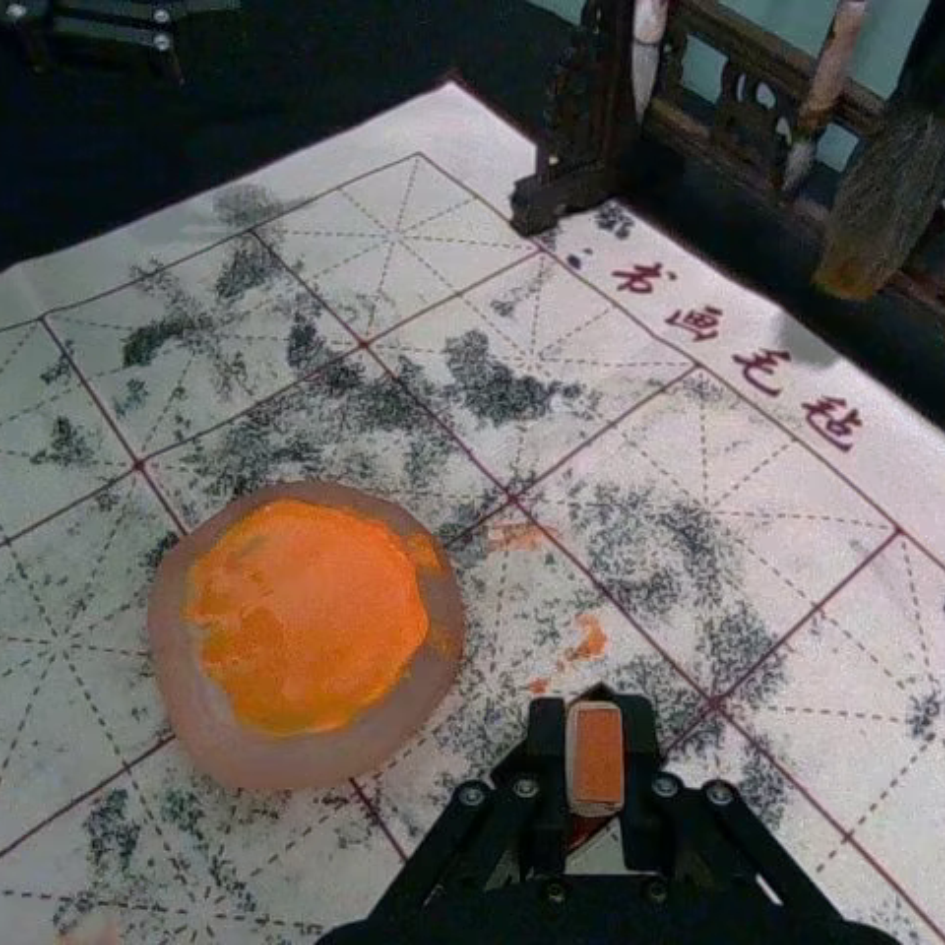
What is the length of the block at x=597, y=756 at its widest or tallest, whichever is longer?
roughly 2.0 cm
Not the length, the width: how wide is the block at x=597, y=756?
roughly 1.1 cm
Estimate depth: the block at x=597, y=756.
roughly 14.2 cm
